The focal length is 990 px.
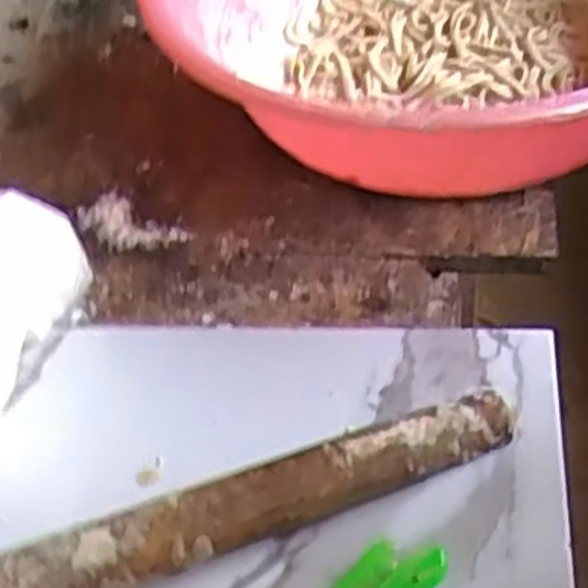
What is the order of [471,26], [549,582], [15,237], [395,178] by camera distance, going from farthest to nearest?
[471,26] → [395,178] → [15,237] → [549,582]

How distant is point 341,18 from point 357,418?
0.404m

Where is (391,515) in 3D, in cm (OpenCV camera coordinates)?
(4.9, 11.1, 48.8)

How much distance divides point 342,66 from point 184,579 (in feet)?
1.396

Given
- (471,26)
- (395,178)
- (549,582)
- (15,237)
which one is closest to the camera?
(549,582)

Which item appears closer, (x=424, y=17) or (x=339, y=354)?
(x=339, y=354)

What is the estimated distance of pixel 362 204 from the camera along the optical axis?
67.1 centimetres

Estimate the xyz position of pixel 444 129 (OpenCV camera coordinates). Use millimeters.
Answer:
(83, -90, 540)

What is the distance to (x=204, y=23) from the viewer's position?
696 millimetres

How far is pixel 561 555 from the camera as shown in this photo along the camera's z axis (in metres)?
0.469

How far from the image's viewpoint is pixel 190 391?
58.5cm

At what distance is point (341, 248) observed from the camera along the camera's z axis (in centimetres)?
64.4

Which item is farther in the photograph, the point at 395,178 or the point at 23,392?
the point at 395,178

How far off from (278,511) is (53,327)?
8.10 inches

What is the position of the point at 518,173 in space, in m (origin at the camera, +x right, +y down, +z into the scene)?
(0.142, -0.076, 0.619)

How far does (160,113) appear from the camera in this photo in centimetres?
75.3

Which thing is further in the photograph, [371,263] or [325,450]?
[371,263]

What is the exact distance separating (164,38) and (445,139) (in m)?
0.203

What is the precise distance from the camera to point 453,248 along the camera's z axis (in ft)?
2.078

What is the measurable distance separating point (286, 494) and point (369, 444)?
0.162ft

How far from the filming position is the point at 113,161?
2.442 ft

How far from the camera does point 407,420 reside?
19.82 inches
